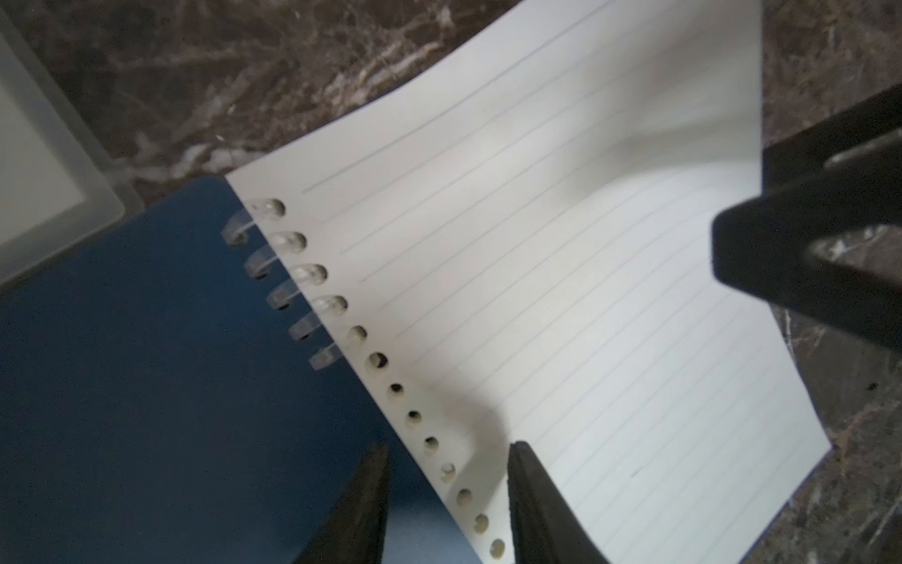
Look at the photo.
right of the claw: the torn lined page at (502, 208)?
Options: No | Yes
Yes
Is the blue cover at (183, 447) left or right of the robot hand?
Options: left | right
left
Which way, up or down in its own camera frame, should the end effector shift to point directly at the blue cover at (183, 447)?
Options: up | down
up
find the forward offset of the torn lined page at (502, 208) from the fingertips along the gripper's pointing direction
No need to be exact.
0.04 meters
